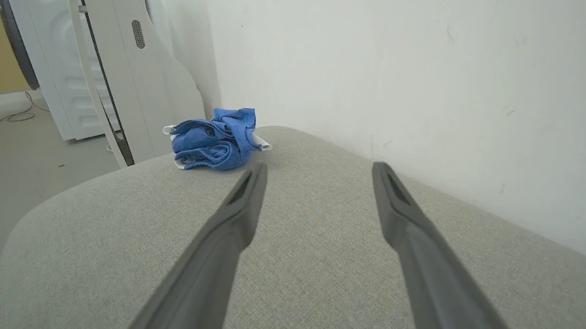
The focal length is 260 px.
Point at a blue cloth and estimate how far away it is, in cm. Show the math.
Position in the image: (212, 143)
Edges: (211, 119), (220, 170)
Apparent size = sqrt((220 - 211)^2 + (170 - 119)^2) = 52 px
Actual size: about 8.3 cm
Distance from the camera = focal length * actual size / apparent size = 260 * 8.3 / 52 = 41.5 cm
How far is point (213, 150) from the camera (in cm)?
43.0
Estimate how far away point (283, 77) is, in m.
0.78
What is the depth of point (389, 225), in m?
0.09
